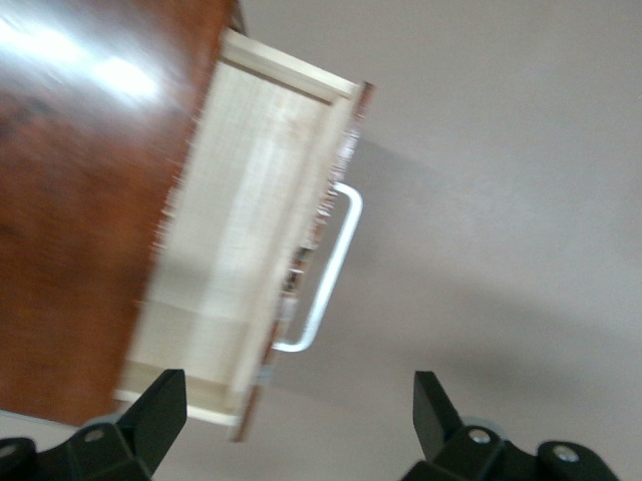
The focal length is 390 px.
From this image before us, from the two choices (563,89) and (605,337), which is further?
(605,337)

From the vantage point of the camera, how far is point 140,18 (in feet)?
0.842

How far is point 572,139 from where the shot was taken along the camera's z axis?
0.523 metres

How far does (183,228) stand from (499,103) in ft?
1.385

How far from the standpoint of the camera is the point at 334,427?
552 millimetres

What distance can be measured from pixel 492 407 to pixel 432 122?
422mm

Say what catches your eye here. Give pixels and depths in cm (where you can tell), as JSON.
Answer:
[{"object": "drawer", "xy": [252, 221], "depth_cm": 37.8}, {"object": "handle", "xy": [326, 282]}]

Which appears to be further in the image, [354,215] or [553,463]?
[354,215]

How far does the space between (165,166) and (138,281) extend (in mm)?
86

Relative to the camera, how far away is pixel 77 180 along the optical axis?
0.269 meters

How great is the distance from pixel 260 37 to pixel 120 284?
336mm

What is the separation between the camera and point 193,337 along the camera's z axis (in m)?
0.389

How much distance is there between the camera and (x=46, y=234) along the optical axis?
0.891 ft

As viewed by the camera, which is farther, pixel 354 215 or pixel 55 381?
pixel 354 215

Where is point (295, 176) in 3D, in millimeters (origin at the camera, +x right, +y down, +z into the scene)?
(-28, -65, 374)

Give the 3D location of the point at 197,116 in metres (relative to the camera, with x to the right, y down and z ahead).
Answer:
(-0.089, -0.090, 0.271)

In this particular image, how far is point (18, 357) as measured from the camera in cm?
28.3

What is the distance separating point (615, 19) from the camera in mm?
504
